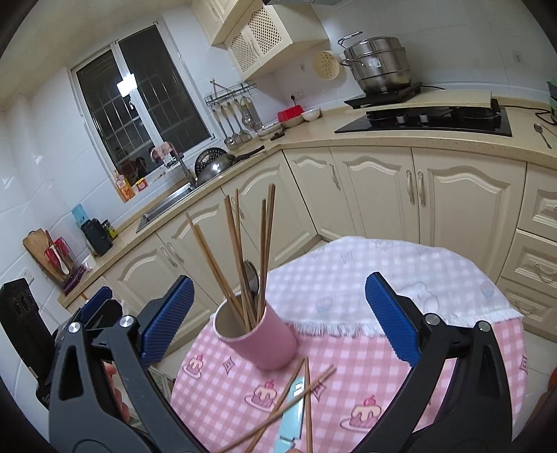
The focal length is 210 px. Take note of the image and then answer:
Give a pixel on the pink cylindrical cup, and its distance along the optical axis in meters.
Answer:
(259,340), 0.227 meters

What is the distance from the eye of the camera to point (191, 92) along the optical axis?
56.84 inches

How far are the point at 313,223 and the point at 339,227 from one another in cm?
28.1

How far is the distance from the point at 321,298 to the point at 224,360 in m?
0.207

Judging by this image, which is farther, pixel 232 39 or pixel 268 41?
pixel 232 39

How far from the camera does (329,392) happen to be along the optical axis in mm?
204

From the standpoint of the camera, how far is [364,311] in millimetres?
288

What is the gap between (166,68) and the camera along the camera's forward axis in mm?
1288

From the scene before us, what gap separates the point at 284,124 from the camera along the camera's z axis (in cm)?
163.2

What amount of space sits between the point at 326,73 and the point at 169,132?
127.0 cm

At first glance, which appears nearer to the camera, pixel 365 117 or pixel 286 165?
pixel 365 117

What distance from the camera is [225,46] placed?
4.570 ft

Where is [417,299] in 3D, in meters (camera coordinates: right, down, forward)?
(0.204, 0.126, 0.255)

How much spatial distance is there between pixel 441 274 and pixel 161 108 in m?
1.902

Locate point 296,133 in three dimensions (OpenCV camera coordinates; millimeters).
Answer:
(101, -517, 1306)

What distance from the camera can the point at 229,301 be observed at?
0.280 metres

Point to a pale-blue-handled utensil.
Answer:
(291, 415)

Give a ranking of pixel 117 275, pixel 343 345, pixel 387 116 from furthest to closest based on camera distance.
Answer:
pixel 117 275
pixel 387 116
pixel 343 345

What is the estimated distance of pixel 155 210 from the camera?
1.285 metres
